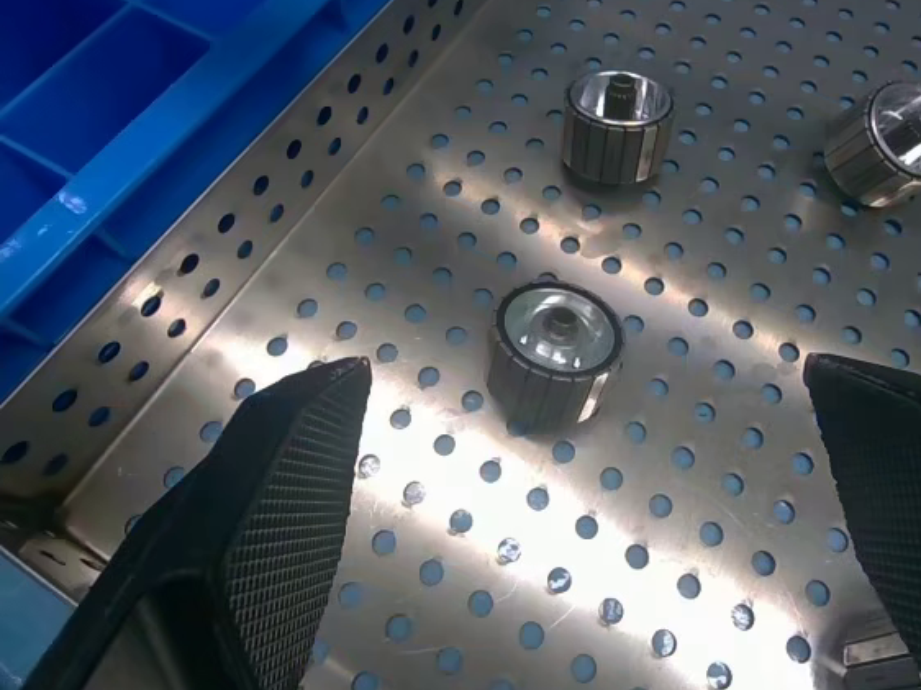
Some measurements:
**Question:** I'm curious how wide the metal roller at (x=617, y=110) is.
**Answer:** ~3.8 centimetres

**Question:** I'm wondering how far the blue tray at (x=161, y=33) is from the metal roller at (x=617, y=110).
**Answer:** ~15.8 centimetres

